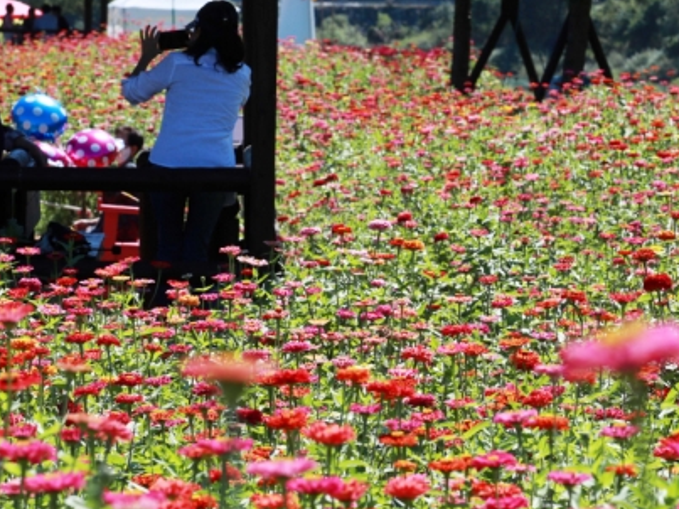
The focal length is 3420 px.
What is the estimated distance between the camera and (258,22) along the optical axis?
591 inches

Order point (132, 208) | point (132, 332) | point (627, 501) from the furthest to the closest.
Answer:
point (132, 208), point (132, 332), point (627, 501)

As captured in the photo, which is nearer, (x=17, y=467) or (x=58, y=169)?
(x=17, y=467)

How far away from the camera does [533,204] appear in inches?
598

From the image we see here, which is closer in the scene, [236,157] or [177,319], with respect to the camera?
[177,319]

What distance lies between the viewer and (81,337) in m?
7.32

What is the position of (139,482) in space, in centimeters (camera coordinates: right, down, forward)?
(-42, 48, 713)

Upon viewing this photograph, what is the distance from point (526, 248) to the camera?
515 inches

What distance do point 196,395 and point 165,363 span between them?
2.02m

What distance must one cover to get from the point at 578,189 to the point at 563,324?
22.6ft

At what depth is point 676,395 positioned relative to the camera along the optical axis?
863 centimetres

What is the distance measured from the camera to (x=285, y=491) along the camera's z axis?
15.9 ft

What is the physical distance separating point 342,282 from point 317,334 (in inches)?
68.6

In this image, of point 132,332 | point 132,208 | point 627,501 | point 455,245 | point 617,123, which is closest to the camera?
point 627,501

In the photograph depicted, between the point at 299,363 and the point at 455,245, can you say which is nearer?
the point at 299,363

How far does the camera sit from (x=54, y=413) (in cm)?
888

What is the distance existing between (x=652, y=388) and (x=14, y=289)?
10.3 feet

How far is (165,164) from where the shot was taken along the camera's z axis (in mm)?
14174

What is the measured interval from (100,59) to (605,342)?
117 ft

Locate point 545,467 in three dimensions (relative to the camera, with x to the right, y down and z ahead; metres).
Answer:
(0.44, 0.46, 7.31)

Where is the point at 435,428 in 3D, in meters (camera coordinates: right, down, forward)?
(0.23, 0.42, 8.26)

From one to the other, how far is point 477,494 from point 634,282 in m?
6.26

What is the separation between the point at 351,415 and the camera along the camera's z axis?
872 centimetres
